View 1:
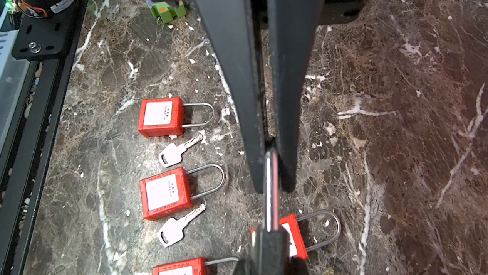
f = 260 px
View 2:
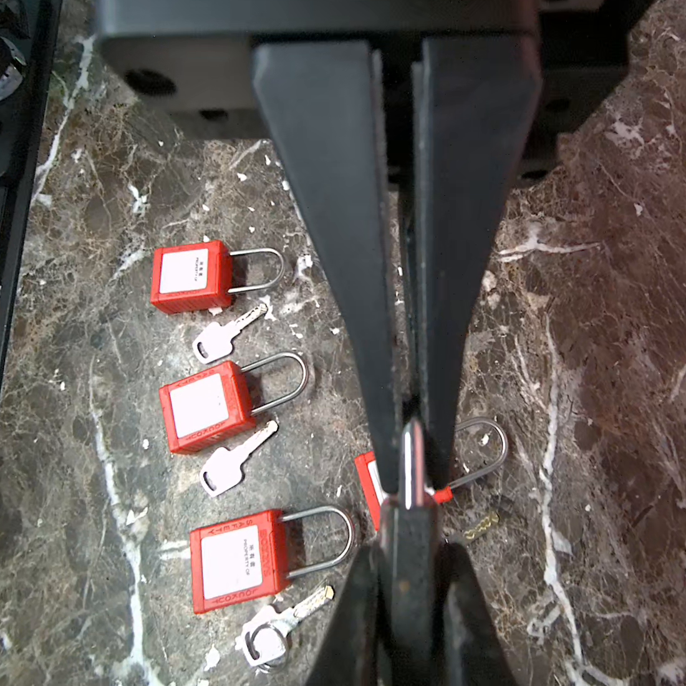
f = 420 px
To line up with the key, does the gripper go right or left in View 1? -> left
